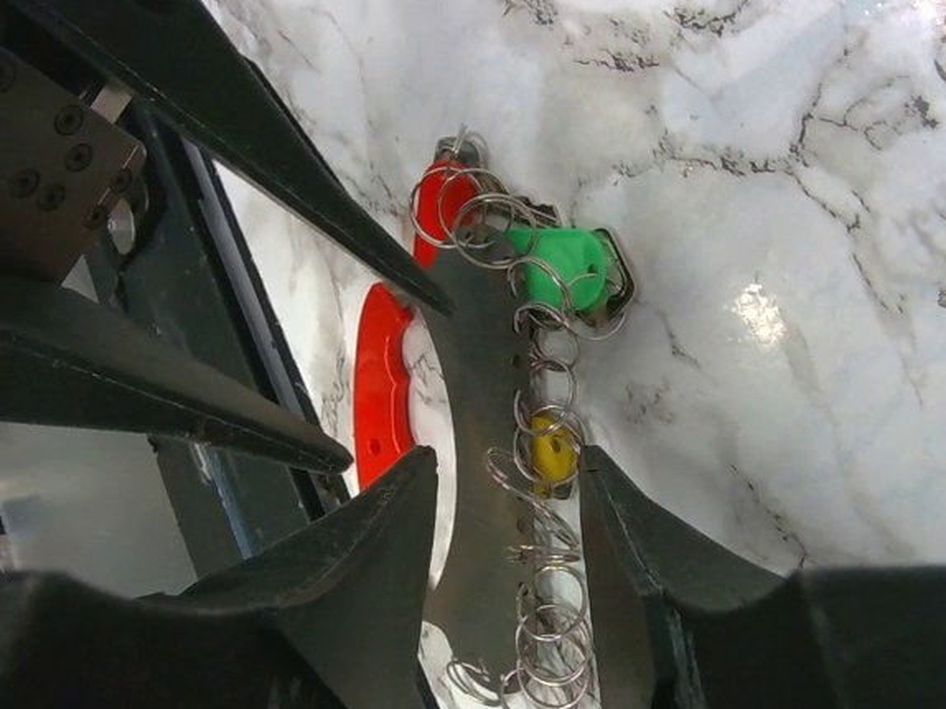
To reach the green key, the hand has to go right.
